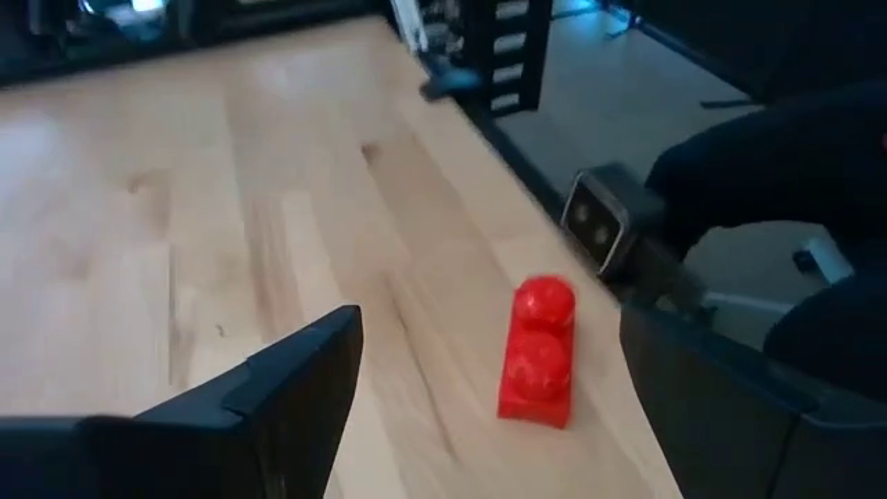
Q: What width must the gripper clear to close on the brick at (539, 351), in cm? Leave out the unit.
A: 2.9
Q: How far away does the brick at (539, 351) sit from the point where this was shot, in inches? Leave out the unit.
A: 7.3
